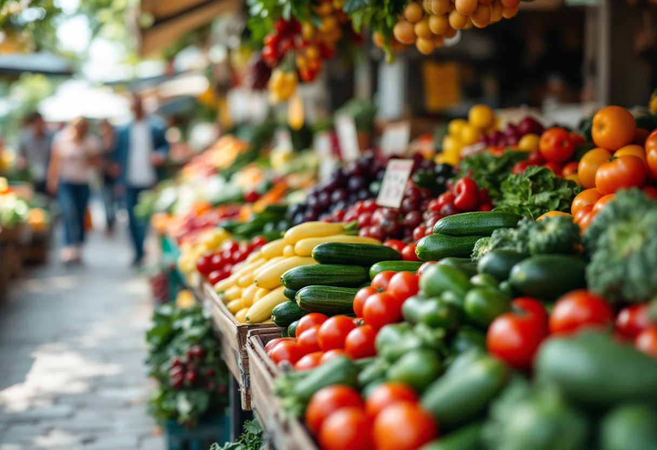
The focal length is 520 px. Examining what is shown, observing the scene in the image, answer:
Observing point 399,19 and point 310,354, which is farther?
point 399,19

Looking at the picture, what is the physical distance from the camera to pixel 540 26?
28.7 feet

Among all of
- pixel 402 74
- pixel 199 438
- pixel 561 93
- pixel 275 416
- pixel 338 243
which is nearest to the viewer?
pixel 275 416

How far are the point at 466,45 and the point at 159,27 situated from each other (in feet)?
15.1

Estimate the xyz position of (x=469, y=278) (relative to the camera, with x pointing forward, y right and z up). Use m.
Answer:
(1.65, 0.44, -0.17)

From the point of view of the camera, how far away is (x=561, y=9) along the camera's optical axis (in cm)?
833

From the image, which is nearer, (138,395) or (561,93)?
(138,395)

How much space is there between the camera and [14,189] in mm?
8945

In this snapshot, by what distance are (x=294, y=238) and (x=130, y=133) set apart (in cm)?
676

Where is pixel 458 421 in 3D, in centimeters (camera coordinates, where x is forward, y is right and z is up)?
(120, 30, -45)

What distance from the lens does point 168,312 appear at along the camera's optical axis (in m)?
3.84

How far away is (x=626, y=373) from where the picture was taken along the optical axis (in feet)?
3.36

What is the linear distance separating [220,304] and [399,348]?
170 cm

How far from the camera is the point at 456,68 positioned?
7.46 meters

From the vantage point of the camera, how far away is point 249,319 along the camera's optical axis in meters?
2.58

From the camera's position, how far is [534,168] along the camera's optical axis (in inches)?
104

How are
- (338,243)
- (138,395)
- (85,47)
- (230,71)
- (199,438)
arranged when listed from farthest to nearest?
(85,47) > (230,71) > (138,395) > (199,438) > (338,243)

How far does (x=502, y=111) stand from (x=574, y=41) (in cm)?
439

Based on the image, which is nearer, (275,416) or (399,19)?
(275,416)

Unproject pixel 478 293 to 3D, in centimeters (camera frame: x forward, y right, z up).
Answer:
(145, 42, -19)

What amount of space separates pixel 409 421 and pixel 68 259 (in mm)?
9267

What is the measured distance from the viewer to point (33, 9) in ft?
16.2

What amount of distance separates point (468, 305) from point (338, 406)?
17.7 inches
